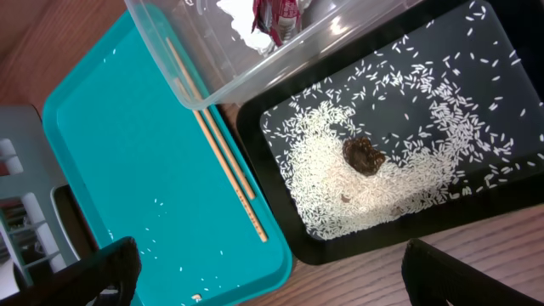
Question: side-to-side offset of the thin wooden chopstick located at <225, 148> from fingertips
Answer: 5.7 centimetres to the left

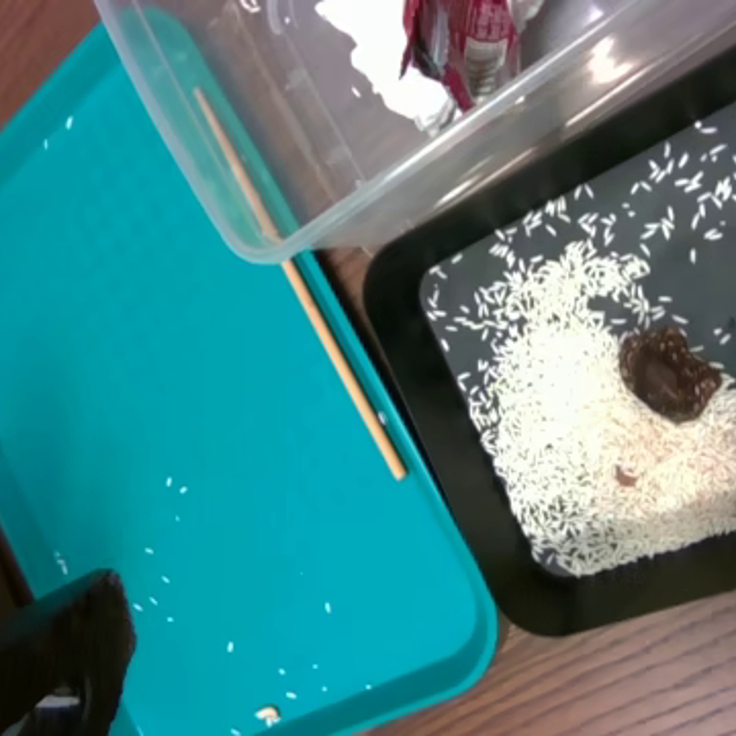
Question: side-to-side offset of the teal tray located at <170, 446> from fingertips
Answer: 16.7 centimetres to the left

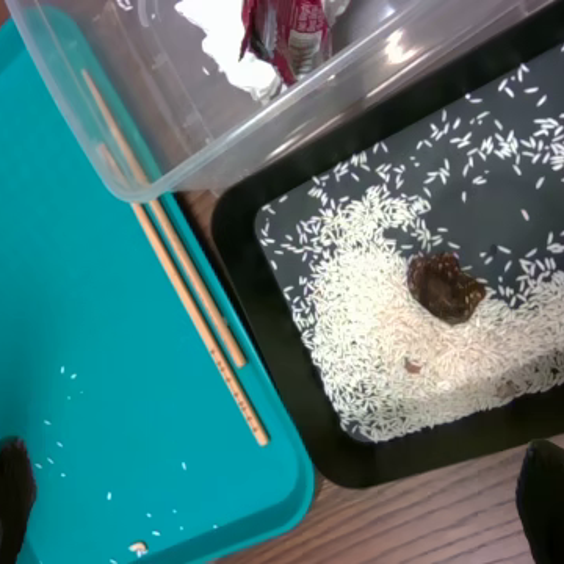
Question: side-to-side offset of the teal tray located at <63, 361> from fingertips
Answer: 16.8 centimetres to the left

